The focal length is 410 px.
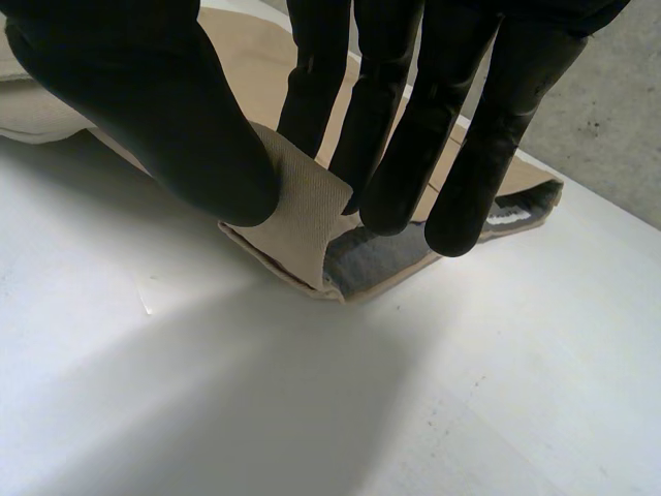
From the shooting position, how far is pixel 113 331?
0.14 meters

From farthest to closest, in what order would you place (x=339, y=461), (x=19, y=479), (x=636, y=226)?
(x=636, y=226) > (x=339, y=461) > (x=19, y=479)

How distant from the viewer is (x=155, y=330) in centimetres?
14.3

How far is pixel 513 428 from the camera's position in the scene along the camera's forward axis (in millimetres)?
167

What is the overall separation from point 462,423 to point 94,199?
0.602 feet

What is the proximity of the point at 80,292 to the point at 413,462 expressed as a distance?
131 mm

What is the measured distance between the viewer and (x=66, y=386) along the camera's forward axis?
11.8 cm

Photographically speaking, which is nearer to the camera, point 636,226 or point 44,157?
point 44,157

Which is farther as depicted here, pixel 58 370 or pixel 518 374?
pixel 518 374

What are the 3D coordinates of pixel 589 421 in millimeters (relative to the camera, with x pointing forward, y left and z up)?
(186, -121, -82)

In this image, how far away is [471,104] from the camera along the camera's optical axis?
0.64 m

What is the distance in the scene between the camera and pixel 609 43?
0.53 m

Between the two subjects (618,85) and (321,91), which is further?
(618,85)

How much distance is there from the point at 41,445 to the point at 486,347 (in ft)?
0.60

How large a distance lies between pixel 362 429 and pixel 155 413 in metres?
0.07

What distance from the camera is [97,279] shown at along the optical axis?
5.94 inches

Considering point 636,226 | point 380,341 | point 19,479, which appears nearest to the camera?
point 19,479

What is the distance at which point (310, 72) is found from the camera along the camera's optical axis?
0.14 m

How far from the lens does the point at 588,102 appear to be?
0.56 m

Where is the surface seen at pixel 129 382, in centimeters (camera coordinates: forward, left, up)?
(12.6, 6.1, -4.3)

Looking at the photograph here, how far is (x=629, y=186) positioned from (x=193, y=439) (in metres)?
0.65

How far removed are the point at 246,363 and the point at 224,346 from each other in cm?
1.0

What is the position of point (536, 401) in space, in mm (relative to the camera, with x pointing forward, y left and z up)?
(184, -95, -71)
